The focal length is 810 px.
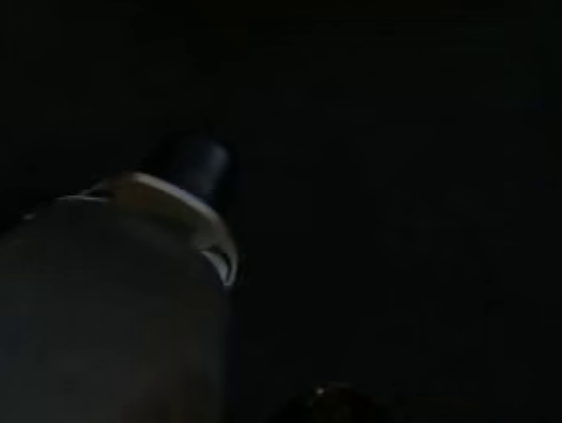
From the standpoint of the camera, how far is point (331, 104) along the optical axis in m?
0.642

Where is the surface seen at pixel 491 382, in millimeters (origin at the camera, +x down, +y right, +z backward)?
(142, 175, -670)

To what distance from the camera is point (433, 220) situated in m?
0.655

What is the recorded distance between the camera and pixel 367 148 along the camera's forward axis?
0.649 m

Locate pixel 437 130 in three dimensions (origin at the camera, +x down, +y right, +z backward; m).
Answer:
(-0.063, 0.124, -0.655)

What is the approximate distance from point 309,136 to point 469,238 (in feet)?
0.510

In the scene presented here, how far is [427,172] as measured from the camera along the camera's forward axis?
2.148 ft

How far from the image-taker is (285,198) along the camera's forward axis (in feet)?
2.094

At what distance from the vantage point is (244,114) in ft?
2.069

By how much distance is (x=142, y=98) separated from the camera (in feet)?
2.073

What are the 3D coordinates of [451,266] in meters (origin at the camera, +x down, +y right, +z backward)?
(0.046, 0.139, -0.665)

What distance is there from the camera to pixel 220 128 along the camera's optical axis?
2.089 feet

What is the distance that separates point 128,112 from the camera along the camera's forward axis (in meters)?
0.629
